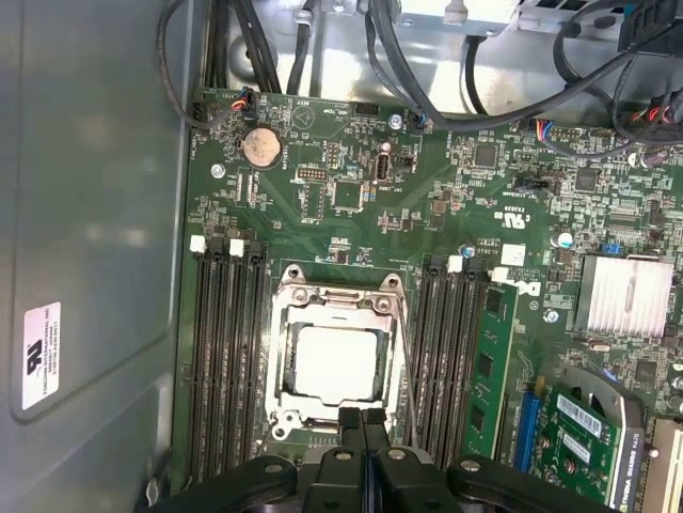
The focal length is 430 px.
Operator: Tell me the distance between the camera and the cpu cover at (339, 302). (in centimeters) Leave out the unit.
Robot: 23.3
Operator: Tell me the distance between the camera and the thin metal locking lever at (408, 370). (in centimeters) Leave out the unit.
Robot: 24.0
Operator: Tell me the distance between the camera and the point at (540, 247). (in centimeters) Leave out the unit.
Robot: 23.8
